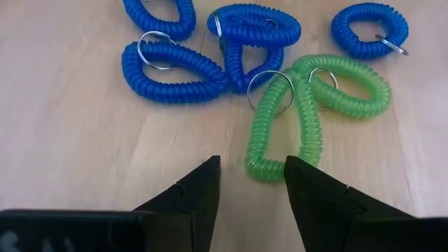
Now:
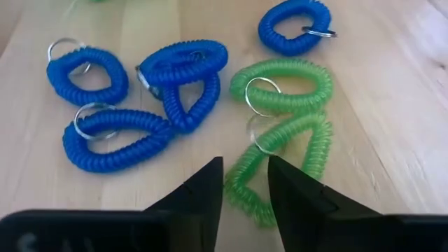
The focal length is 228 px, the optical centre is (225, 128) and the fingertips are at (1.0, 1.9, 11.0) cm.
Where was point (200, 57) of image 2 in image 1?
[273, 26]
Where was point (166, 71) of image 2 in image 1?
[237, 26]
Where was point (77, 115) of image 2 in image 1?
[142, 38]
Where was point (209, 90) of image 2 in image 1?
[272, 61]
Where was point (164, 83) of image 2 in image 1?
[232, 38]
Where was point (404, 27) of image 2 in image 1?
out of view
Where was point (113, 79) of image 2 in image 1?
[182, 16]
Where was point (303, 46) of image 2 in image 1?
[372, 53]
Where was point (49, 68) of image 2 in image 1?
out of view
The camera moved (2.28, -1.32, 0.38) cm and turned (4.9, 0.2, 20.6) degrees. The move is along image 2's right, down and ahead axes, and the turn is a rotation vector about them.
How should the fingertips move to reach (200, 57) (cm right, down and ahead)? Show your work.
Same point in image 1: (273, 26)
Lens distortion: small
Corrected for the turn = (273, 26) rotated by (-4.9, -0.2, -20.6) degrees = (236, 39)
Parallax in x = 236 - 200 = 36 px
Pixels from centre = 236 - 225 = 11 px
Depth = (focal length × move right - pixels from centre × move ahead) / parallax = (228 × 2.28 - 11 × 0.38) / 36 = (519.84 - 4.18) / 36 = 515.66 / 36 = 14.3 cm
Right of the camera = (x - centre x) × depth / focal length = (200 - 225) × 14.3 / 228 = -1.6 cm
Down from the camera = (y - centre y) × depth / focal length = (57 - 128) × 14.3 / 228 = -4.5 cm
Offset = (right, down, depth) - fingertips = (-1.6, -4.5, 14.3) - (1.0, 1.9, 11.0) = (-2.6, -6.4, 3.3) cm
If I closed now, would that point be between the fingertips? no
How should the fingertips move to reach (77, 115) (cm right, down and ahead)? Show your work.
Same point in image 1: (142, 38)
Lens distortion: small
Corrected for the turn = (142, 38) rotated by (-4.9, -0.2, -20.6) degrees = (121, 93)
Parallax in x = 121 - 77 = 44 px
Pixels from centre = 121 - 225 = -104 px
Depth = (focal length × move right - pixels from centre × move ahead) / parallax = (228 × 2.28 - (-104) × 0.38) / 44 = (519.84 - (-39.52)) / 44 = 559.36 / 44 = 12.7 cm
Right of the camera ≈ -8.4 cm
Down from the camera ≈ -0.7 cm
Offset = (right, down, depth) - fingertips = (-8.4, -0.7, 12.7) - (1.0, 1.9, 11.0) = (-9.4, -2.6, 1.7) cm
If I closed now, would that point be between the fingertips? no
